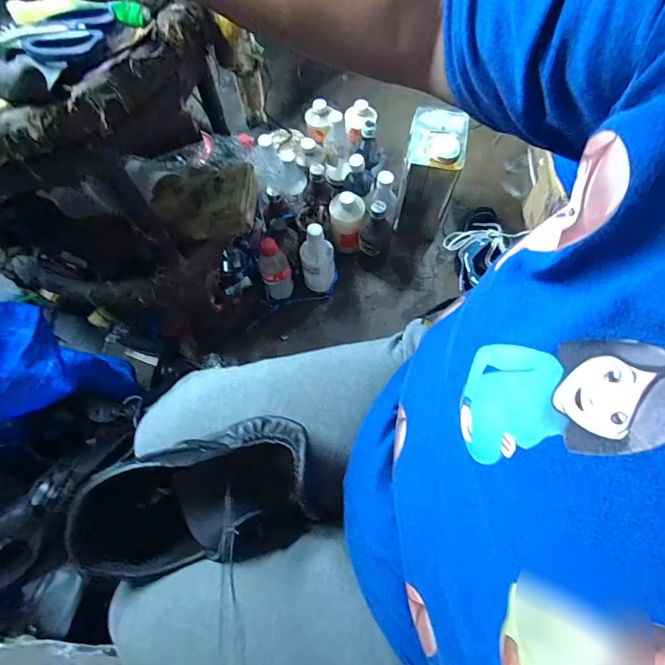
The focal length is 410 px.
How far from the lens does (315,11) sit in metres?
0.254

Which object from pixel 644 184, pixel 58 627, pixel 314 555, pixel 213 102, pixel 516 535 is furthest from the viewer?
pixel 213 102

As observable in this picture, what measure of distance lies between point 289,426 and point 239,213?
0.351 m

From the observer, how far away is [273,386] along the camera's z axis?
38.5 centimetres

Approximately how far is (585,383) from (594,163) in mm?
84

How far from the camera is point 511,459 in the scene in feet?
0.563

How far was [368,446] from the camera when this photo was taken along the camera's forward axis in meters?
0.333

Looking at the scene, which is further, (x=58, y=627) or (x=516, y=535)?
(x=58, y=627)

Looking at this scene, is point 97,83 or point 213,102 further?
point 213,102

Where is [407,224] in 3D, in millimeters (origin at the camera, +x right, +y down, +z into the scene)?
(177, -255, 968)

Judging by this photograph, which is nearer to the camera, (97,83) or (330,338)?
(97,83)

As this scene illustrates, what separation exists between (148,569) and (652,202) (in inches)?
16.01

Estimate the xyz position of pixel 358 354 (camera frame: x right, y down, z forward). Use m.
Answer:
(0.026, 0.022, 0.411)

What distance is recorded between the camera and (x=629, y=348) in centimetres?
15.1

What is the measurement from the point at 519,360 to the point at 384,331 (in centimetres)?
72.2

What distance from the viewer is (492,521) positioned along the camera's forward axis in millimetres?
178

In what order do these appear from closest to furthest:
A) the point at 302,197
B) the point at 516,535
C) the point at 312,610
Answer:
the point at 516,535 < the point at 312,610 < the point at 302,197

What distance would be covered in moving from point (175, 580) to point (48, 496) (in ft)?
1.165

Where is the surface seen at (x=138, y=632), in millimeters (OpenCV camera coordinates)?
(-149, 231, 315)

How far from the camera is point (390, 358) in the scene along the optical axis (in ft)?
1.308

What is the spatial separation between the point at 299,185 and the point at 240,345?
383mm

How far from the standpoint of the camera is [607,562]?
0.144 metres

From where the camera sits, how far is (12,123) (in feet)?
1.179
